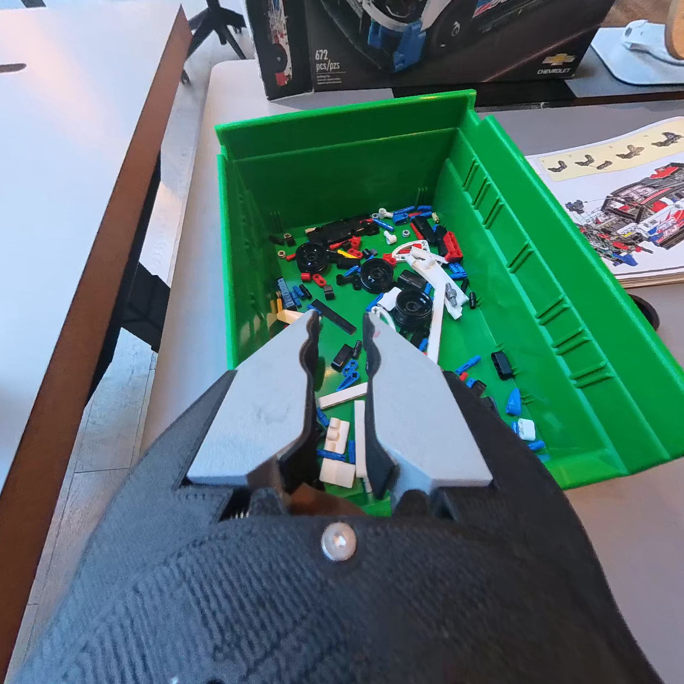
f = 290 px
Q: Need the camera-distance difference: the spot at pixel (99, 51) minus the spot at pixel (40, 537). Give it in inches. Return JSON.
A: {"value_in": 7.0}
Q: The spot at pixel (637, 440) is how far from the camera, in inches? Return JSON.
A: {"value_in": 6.1}
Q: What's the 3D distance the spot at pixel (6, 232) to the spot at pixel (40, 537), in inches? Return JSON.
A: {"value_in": 8.6}
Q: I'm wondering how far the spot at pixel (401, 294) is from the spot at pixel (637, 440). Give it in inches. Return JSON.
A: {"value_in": 6.8}
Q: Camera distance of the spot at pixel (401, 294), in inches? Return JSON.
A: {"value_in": 9.8}
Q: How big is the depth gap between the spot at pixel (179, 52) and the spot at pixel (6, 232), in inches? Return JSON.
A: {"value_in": 5.9}
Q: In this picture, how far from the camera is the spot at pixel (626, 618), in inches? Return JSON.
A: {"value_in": 7.0}
